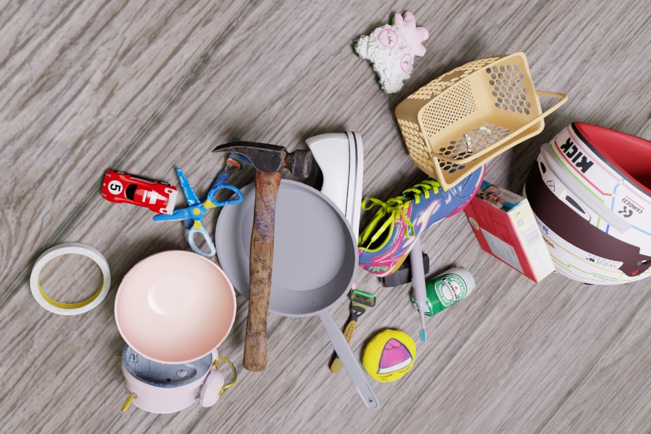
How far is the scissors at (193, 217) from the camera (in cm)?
74.0
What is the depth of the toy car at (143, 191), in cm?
71.1
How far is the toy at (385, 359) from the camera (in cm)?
94.1
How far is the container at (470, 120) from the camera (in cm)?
77.1
